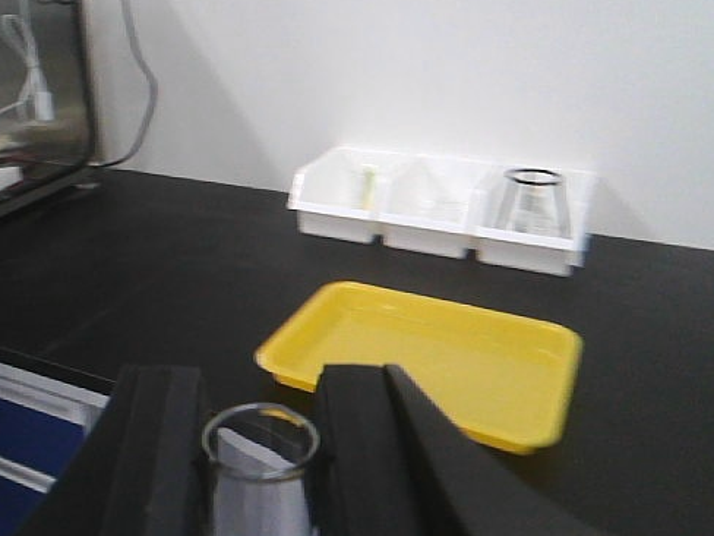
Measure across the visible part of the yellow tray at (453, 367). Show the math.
Physical span: about 34.4 cm
Edges: (281, 326), (570, 396)
Span in pixels = sqrt((570 - 281)^2 + (396 - 326)^2) = 297 px
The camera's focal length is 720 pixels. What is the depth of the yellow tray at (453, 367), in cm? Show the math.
Depth = focal length * physical span / span in pixels = 720 * 34.4 / 297 = 83.4 cm
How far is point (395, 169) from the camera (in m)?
1.287
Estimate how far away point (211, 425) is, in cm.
11.1
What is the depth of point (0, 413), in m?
1.041
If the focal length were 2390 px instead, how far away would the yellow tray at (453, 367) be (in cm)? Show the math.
Depth = focal length * physical span / span in pixels = 2390 * 34.4 / 297 = 276.8 cm
